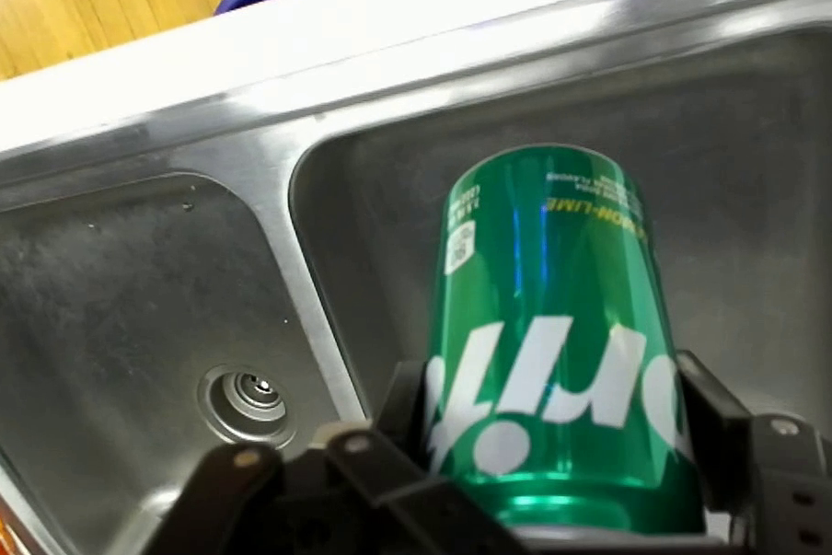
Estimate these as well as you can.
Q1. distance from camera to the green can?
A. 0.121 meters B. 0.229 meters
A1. A. 0.121 meters

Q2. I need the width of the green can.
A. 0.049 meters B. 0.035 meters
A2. A. 0.049 meters

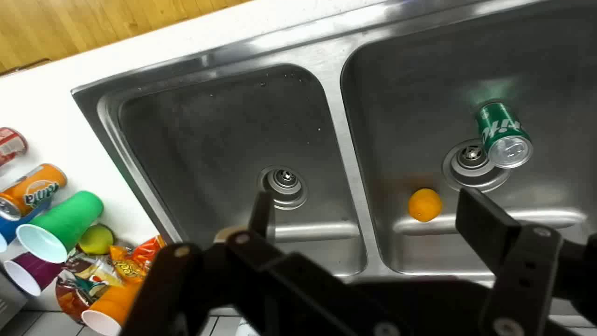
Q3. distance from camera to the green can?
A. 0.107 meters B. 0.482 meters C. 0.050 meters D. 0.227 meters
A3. B. 0.482 meters

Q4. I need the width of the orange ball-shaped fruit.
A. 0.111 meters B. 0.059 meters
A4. B. 0.059 meters

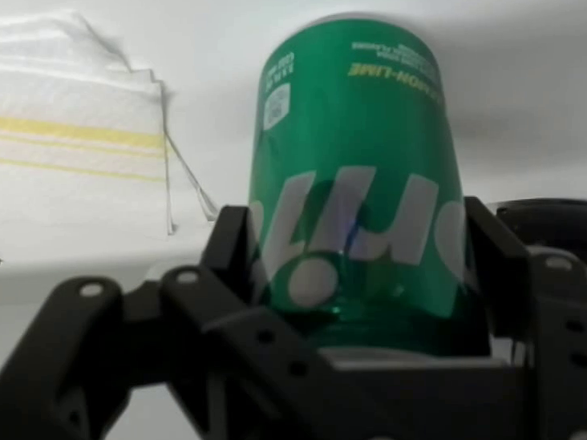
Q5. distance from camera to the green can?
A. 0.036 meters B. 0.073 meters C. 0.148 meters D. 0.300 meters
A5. C. 0.148 meters

